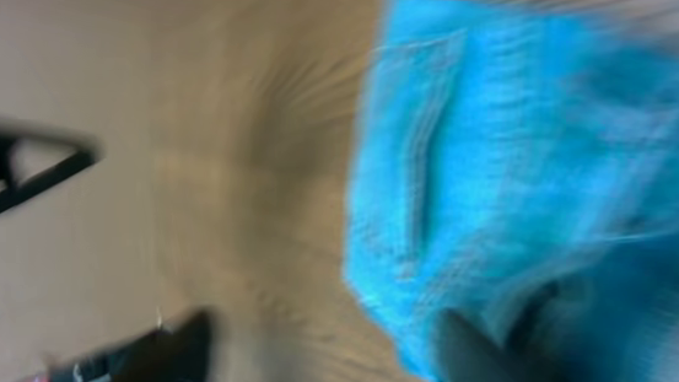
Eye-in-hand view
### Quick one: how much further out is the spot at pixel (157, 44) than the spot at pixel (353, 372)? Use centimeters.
38.1 cm more distance.

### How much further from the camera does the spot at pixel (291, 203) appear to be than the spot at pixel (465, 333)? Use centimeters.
Looks like 36.6 cm.

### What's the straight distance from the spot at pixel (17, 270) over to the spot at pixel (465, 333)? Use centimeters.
Just about 96.5 cm.

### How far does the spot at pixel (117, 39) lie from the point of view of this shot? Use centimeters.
The camera is 81.9 cm from the spot at pixel (117, 39).

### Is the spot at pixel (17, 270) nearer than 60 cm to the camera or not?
No

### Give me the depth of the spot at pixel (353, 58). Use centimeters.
The camera is 35.8 cm from the spot at pixel (353, 58).

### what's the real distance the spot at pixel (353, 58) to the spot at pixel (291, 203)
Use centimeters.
Around 17.9 cm, point to point.

